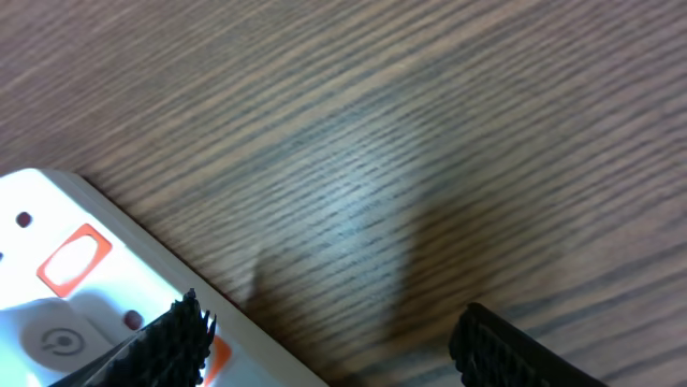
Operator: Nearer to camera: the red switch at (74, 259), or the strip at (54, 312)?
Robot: The strip is closest.
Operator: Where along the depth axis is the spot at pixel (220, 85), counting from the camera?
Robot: I'd estimate 14.2 cm.
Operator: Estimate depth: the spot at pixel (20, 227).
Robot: That's 12.0 cm.
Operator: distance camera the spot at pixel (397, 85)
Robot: Around 13.0 cm.
